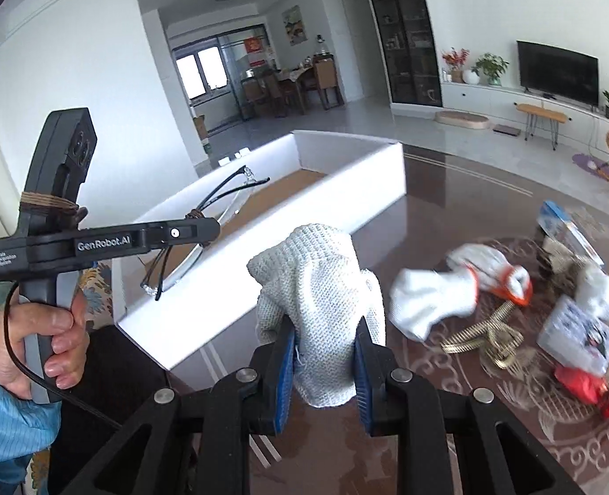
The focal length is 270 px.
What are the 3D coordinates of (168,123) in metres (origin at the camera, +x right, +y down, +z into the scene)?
(-1.061, -0.952, 1.760)

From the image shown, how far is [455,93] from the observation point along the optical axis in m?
2.27

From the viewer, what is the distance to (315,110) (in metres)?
4.07

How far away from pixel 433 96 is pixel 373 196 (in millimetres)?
3088

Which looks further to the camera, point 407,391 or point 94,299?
point 94,299

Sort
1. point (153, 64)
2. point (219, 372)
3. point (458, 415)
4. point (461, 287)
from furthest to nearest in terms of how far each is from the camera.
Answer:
point (153, 64) > point (219, 372) > point (461, 287) > point (458, 415)

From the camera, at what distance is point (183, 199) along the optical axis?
53.6cm

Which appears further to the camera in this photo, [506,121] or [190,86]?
[190,86]

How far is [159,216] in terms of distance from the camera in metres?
0.52

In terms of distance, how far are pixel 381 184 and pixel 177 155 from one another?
1978 mm

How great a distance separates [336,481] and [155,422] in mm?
194

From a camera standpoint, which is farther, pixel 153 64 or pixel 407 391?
pixel 153 64

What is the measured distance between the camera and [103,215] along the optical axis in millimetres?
1683

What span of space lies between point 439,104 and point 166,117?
284.1 centimetres

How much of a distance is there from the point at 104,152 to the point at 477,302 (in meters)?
2.23

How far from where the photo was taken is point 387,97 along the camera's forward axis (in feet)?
12.28

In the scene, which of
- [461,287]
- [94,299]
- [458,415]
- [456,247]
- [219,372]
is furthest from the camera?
[94,299]

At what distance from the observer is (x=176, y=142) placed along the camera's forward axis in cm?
186.7

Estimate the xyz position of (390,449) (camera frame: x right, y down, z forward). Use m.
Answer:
(0.069, 0.169, 0.173)

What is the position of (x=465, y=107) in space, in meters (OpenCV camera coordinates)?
(1.696, -1.523, 2.271)

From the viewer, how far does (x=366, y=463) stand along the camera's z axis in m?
0.17

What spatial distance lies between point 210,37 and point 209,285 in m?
5.81

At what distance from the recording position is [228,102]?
15.778 feet
